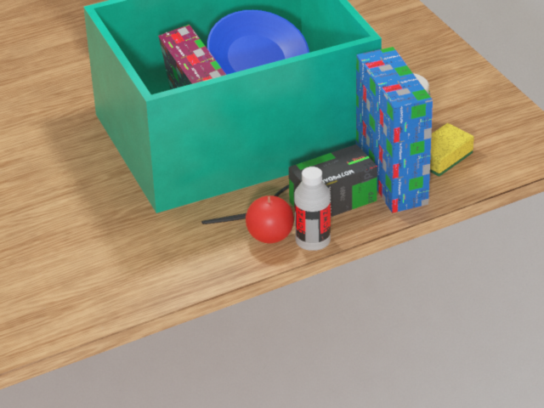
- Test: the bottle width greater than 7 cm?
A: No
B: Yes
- A
